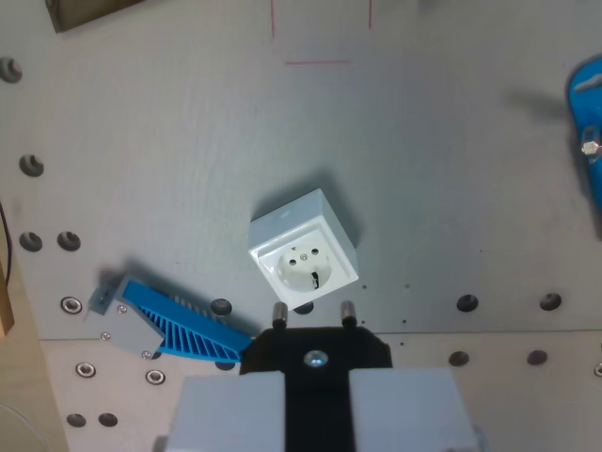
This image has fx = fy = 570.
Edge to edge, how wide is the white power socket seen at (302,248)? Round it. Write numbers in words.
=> seven centimetres
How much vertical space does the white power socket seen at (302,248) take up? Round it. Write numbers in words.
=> five centimetres
